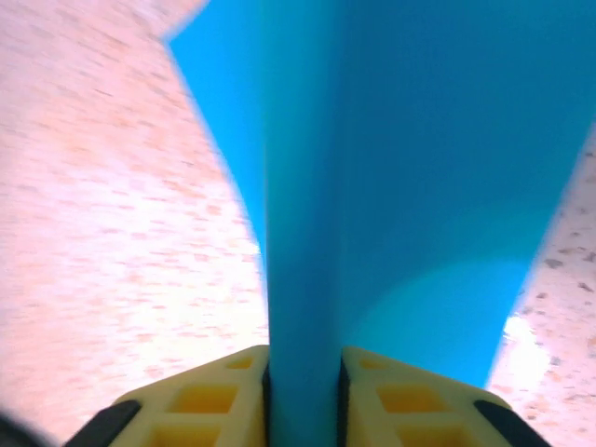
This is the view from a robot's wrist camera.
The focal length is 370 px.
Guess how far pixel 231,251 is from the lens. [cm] 15.8
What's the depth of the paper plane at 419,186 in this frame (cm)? 12.3
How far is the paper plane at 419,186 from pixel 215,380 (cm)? 8.9
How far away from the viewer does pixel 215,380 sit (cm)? 7.0
